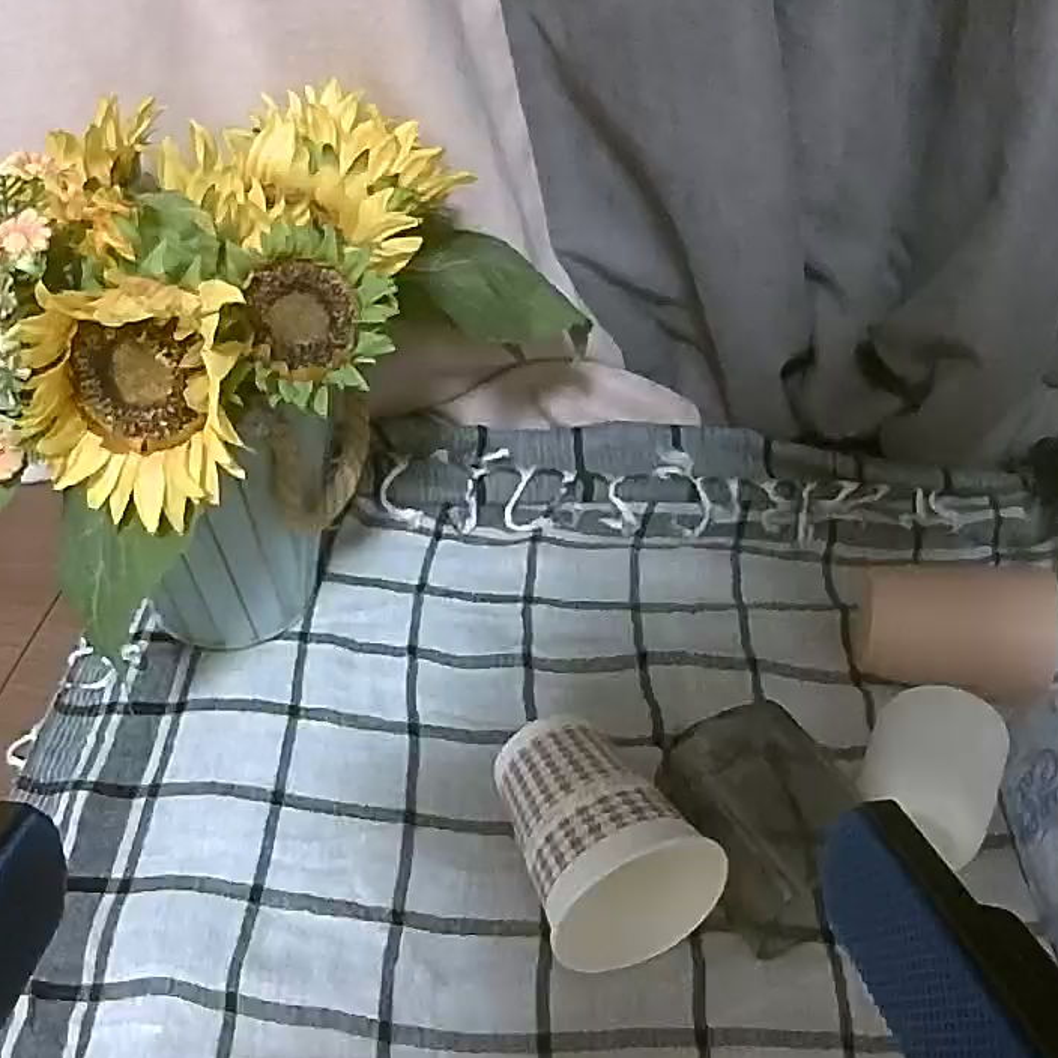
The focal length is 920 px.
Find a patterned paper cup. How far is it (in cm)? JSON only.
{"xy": [604, 851], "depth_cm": 30.7}
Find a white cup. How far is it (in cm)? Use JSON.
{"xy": [934, 753], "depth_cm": 34.1}
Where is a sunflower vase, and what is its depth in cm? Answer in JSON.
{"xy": [230, 562], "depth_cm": 44.0}
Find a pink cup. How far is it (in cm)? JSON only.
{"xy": [958, 619], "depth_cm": 41.4}
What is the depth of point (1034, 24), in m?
0.326
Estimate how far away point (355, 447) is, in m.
0.453
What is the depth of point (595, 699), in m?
0.450
